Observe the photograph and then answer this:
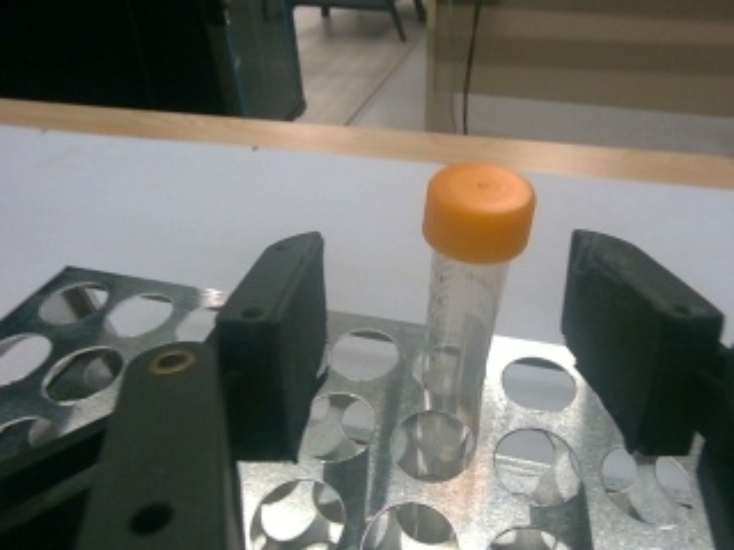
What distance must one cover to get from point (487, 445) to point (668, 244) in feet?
0.778

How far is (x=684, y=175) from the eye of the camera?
1.271 ft

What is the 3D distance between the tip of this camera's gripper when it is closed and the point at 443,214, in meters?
0.026

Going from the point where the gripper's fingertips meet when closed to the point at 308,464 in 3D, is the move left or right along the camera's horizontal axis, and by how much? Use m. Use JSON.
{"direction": "left", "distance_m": 0.032}

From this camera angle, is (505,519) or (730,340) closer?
(505,519)

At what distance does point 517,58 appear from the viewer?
53.78 inches

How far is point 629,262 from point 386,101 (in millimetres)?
2495

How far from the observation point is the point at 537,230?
0.305 m

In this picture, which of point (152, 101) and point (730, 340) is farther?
point (152, 101)

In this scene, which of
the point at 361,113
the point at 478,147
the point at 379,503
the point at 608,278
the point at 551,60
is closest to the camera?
the point at 608,278

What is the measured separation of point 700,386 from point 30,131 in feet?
1.767

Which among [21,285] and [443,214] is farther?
[21,285]

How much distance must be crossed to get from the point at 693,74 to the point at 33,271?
4.922 ft

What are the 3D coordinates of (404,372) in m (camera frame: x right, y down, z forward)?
(0.011, 0.026, 0.135)

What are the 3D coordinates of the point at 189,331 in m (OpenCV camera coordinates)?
(-0.051, 0.016, 0.148)

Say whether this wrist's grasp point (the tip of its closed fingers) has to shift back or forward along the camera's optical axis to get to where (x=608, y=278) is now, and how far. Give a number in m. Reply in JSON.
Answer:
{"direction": "back", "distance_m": 0.029}

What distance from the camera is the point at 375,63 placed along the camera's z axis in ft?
9.595

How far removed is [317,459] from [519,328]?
0.153 m

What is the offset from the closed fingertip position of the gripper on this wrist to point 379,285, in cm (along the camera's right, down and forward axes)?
(-1.1, -0.1, 16.2)

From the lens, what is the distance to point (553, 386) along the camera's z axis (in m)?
0.213

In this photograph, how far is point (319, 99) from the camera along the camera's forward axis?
8.105ft

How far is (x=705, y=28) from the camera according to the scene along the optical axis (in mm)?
1167

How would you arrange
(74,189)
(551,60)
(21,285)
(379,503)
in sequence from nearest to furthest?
1. (379,503)
2. (21,285)
3. (74,189)
4. (551,60)

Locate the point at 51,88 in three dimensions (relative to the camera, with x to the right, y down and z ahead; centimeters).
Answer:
(-76.9, -45.9, 128.7)

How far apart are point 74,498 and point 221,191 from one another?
12.46 inches

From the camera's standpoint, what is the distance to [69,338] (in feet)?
0.491

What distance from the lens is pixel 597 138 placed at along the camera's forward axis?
6.358 ft
